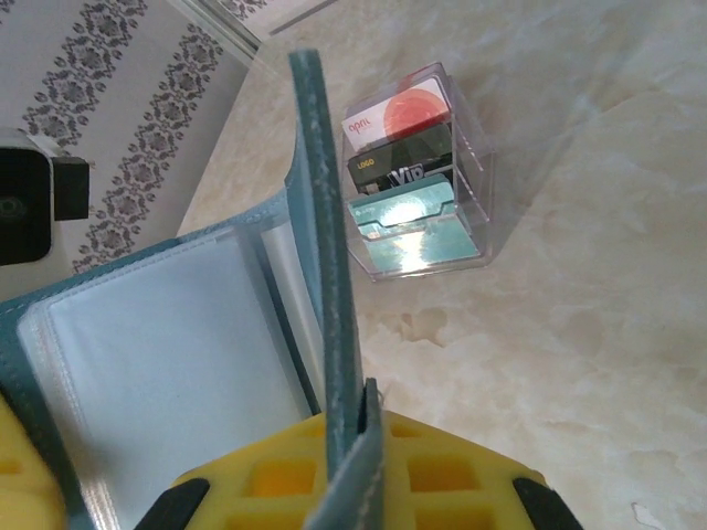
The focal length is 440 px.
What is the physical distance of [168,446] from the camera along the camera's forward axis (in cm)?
11.0

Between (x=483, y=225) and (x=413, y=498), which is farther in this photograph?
(x=483, y=225)

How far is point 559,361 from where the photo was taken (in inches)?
9.49

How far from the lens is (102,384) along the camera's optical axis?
10.9 cm

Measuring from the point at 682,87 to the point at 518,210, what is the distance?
112mm

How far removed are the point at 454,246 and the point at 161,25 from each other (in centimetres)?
68.9

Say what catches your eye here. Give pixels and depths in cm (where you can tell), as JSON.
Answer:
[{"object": "clear box", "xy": [484, 188]}, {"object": "red disc", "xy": [403, 110], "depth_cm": 30.5}, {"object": "black card", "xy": [398, 166], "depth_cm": 31.6}, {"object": "teal-green card", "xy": [403, 226], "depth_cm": 31.1}]

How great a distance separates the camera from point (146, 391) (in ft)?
0.355

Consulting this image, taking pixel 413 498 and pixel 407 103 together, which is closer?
pixel 413 498

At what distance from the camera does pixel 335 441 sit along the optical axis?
70mm

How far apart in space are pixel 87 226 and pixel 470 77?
1.957 feet

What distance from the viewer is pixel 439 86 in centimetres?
28.3

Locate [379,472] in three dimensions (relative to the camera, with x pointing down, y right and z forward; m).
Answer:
(0.031, 0.004, 0.065)

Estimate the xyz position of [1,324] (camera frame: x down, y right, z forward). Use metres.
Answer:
(0.014, -0.093, 0.114)

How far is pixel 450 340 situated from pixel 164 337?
22.0 cm

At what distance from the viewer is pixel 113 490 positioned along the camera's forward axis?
0.379 feet

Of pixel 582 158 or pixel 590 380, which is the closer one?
pixel 590 380

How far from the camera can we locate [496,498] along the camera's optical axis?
59 mm
